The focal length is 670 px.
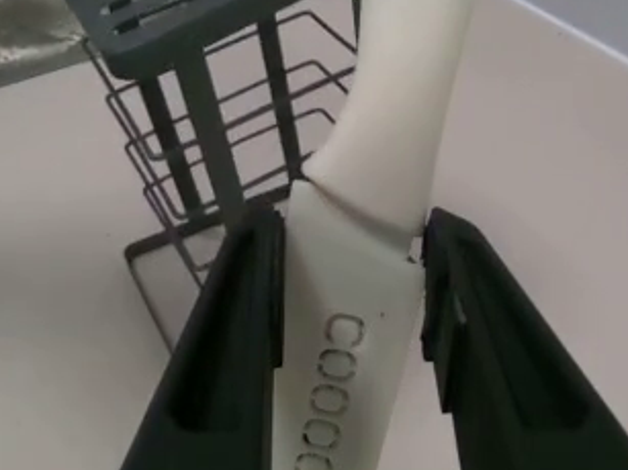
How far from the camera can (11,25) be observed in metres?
0.626

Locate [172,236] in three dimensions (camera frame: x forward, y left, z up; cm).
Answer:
(40.2, 8.5, -0.1)

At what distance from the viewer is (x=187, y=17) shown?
21.8 cm

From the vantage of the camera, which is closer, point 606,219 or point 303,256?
point 303,256

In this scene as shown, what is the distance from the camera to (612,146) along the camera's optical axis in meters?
0.457

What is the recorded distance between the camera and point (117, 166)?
0.462 m

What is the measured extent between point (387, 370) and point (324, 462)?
0.083 ft

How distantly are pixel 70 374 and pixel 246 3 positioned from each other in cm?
22.3

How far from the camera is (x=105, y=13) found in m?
0.228

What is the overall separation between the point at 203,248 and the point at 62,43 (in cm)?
30.2

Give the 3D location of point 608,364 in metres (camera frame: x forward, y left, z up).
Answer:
(0.345, -0.152, -0.067)

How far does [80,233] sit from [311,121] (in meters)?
0.180

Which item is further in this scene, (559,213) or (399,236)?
(559,213)

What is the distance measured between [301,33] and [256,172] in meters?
0.170

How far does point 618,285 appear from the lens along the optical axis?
0.378 metres

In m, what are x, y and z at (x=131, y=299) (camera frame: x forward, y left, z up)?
(0.380, 0.104, -0.037)

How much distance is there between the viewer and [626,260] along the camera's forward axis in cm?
38.9

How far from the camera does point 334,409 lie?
0.412ft

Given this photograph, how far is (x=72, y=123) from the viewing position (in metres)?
0.503

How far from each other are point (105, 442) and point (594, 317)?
0.264 metres

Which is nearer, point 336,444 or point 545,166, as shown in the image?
point 336,444
